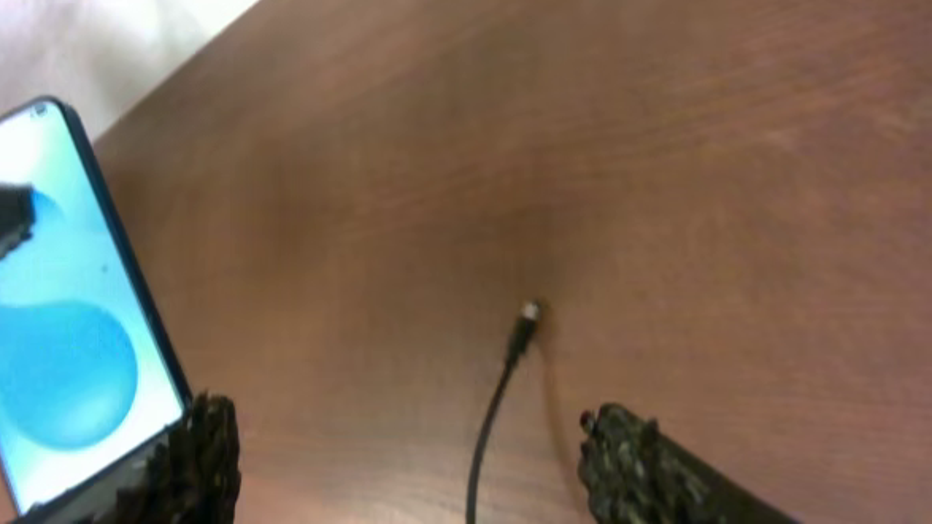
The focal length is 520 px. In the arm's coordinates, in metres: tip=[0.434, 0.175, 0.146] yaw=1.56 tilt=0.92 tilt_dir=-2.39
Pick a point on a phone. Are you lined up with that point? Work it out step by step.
Phone: pixel (72, 367)
Spot straight below the gripper: (679, 375)
Offset right in the image ~ -0.157 m
Offset up in the image ~ 0.002 m
Image right, in the arm's axes = (cos(yaw), sin(yaw)) = (cos(1.56), sin(1.56)) = (0.011, 1.000)
Image up, in the arm's axes = (-sin(yaw), cos(yaw)) = (-1.000, 0.011)
Move = offset right * image right + offset up * image up = -0.157 * (0.011, 1.000) + 0.002 * (-1.000, 0.011) = (-0.004, -0.157) m
Target = tip + move = (0.434, 0.175) + (-0.004, -0.157) = (0.430, 0.018) m
Length of the move = sqrt((-0.004)**2 + (-0.157)**2) = 0.157 m
Lined up (within 0.02 m)? 0.157 >= 0.02, so no
